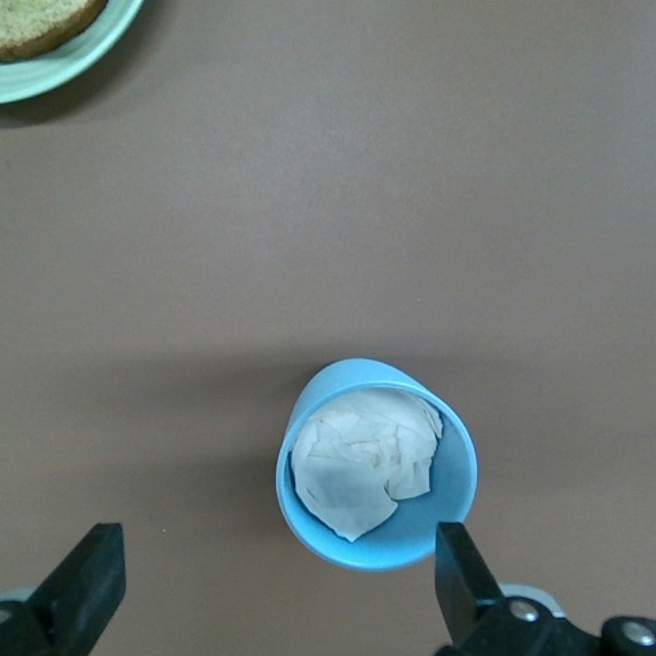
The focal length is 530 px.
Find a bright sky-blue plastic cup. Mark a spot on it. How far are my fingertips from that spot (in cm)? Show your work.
Where the fingertips would meet: pixel (281, 534), depth ≈ 16.4 cm
Bright sky-blue plastic cup: pixel (402, 540), depth ≈ 22.5 cm
Ahead = object depth − fingertip depth = 22.5 − 16.4 = 6.1 cm
Right of the fingertips ≈ 4.8 cm
Down from the fingertips ≈ 2.6 cm
Straight-line distance = √(ahead² + right² + down²) = √(6.1² + 4.8² + 2.6²) = 8.2 cm
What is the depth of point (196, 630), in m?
0.323
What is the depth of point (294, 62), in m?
0.277
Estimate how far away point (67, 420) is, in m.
0.301
